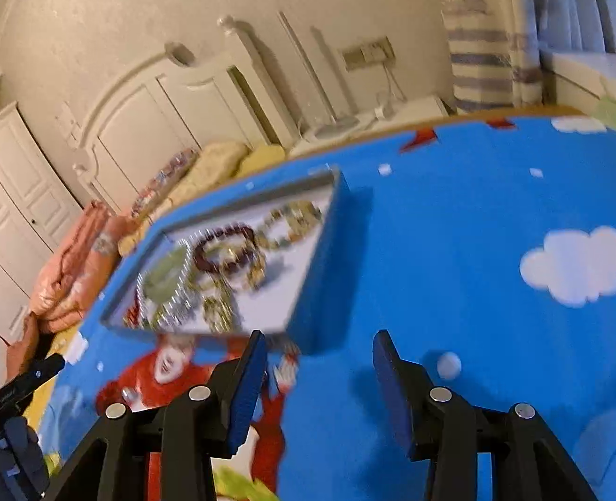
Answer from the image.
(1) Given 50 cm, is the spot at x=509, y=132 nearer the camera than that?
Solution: Yes
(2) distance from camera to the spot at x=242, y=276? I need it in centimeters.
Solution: 26 cm
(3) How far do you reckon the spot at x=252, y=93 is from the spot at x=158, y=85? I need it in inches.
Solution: 18 in
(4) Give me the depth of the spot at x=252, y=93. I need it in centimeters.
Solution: 98 cm
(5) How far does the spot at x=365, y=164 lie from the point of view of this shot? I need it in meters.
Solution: 0.31 m
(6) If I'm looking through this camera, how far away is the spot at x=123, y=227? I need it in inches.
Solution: 46 in
